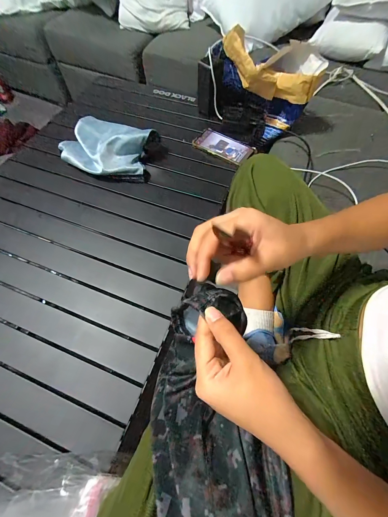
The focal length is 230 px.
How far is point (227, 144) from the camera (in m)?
0.631
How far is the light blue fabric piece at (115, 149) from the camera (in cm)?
59.9
